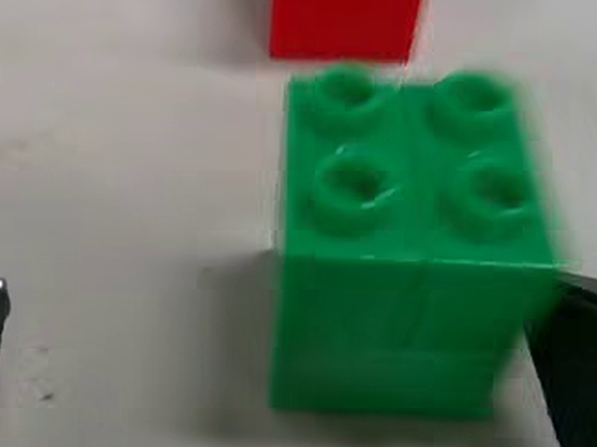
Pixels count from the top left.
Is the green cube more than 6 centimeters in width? No
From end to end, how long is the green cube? Around 4.5 centimeters long.
